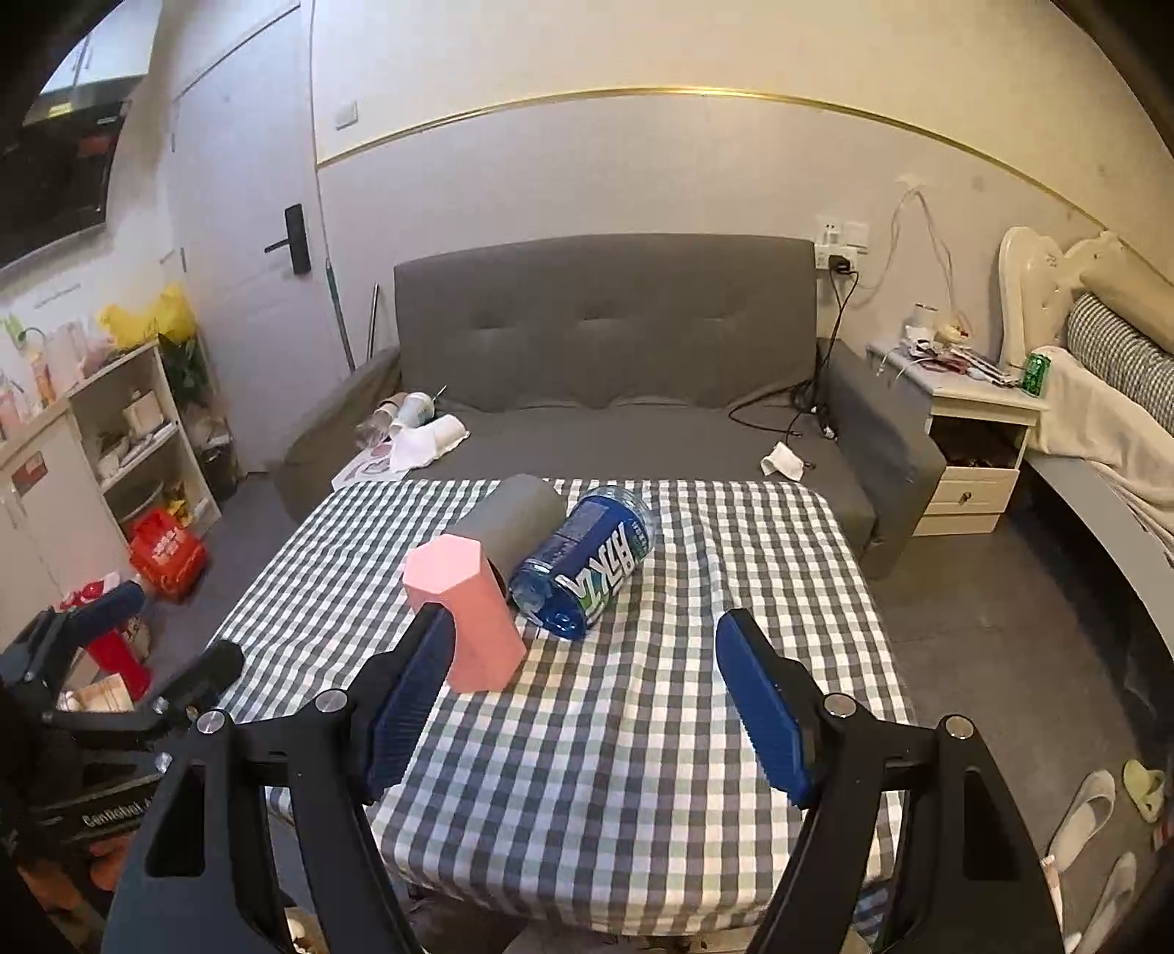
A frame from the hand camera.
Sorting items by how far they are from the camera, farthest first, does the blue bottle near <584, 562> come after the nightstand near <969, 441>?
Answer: Yes
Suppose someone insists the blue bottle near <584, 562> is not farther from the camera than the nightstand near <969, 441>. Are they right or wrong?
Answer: Right
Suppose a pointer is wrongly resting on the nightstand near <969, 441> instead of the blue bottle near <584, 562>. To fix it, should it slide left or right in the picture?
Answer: Left
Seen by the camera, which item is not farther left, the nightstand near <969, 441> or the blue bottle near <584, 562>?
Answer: The nightstand
